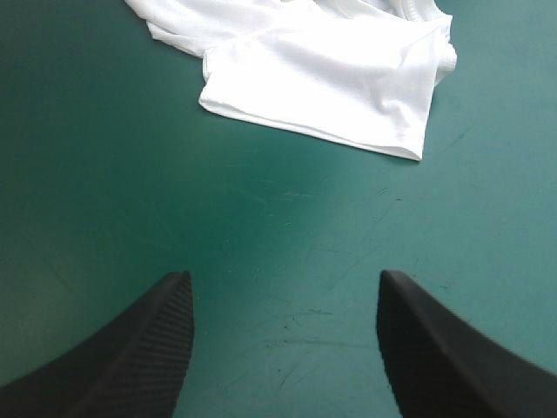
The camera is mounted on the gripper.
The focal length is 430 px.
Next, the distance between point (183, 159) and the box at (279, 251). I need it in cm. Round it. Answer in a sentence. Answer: I'd need a view that shows the box, and this one doesn't.
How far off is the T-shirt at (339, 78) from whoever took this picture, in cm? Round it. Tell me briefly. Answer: 37 cm from the camera.
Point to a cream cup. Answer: This image doesn't seem to have a cream cup in it.
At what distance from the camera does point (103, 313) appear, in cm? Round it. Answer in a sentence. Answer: I'd say 27 cm.
